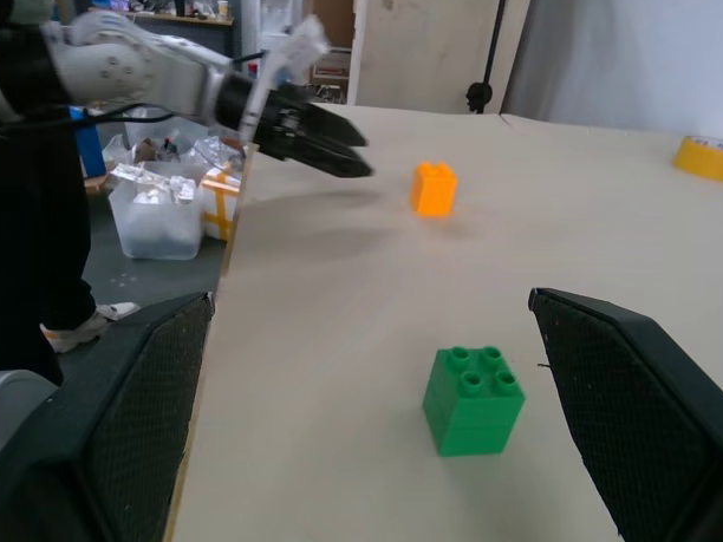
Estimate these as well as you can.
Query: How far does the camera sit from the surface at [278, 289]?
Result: The depth is 30.2 cm.
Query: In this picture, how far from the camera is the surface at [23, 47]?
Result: It's roughly 30.3 cm from the lens.
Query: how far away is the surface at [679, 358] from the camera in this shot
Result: Close to 6.9 cm.
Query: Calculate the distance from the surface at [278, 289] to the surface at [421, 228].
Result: Roughly 14.9 cm in a straight line.
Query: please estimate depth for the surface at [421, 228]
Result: Depth: 39.7 cm.
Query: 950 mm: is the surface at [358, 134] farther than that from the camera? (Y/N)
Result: N.
